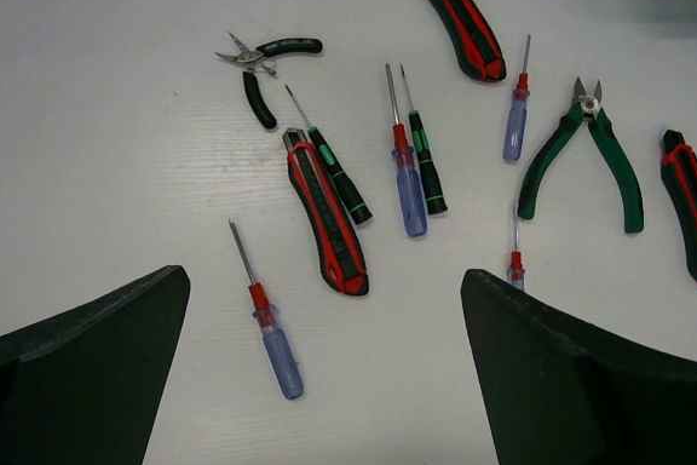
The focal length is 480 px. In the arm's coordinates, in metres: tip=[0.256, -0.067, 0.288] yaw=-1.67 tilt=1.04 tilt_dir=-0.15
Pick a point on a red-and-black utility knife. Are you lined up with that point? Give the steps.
Red-and-black utility knife: pixel (479, 53)
Spot straight below the gripper: (308, 290)
Error right in the picture: about 0.154 m
Error up in the picture: about 0.218 m
Picture right, in the arm's axes = (cos(yaw), sin(yaw)) = (cos(-1.67), sin(-1.67)) = (-0.099, -0.995)
Picture up, in the arm's axes = (-sin(yaw), cos(yaw)) = (0.995, -0.099)
Move = error right * picture right + error up * picture up = 0.154 * (-0.099, -0.995) + 0.218 * (0.995, -0.099) = (0.202, -0.175) m
Target = tip + move = (0.256, -0.067) + (0.202, -0.175) = (0.458, -0.242) m
Distance to move = sqrt(0.202^2 + (-0.175)^2) = 0.267 m
Lined up (within 0.02 m)? 0.267 >= 0.02, so no
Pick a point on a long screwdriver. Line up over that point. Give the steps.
Long screwdriver: pixel (350, 195)
Spot straight below the gripper: (308, 290)
Error right in the picture: about 0.035 m
Error up in the picture: about 0.083 m
Picture right, in the arm's axes = (cos(yaw), sin(yaw)) = (cos(-1.67), sin(-1.67)) = (-0.099, -0.995)
Picture up, in the arm's axes = (-sin(yaw), cos(yaw)) = (0.995, -0.099)
Move = error right * picture right + error up * picture up = 0.035 * (-0.099, -0.995) + 0.083 * (0.995, -0.099) = (0.079, -0.043) m
Target = tip + move = (0.256, -0.067) + (0.079, -0.043) = (0.335, -0.110) m
Distance to move = sqrt(0.079^2 + (-0.043)^2) = 0.090 m
Lined up to begin with (within 0.02 m)? 0.090 >= 0.02, so no
